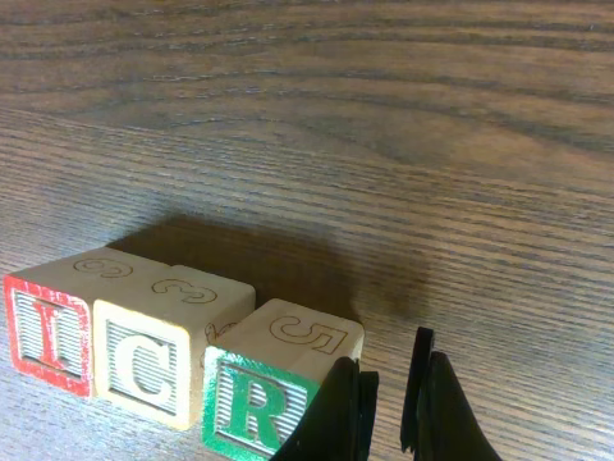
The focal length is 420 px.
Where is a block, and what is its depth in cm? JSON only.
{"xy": [161, 318], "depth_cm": 9.9}
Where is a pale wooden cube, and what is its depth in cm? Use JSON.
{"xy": [54, 290], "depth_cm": 10.7}
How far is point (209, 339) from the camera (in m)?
0.104
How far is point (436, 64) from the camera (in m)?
0.096
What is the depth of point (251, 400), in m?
0.096
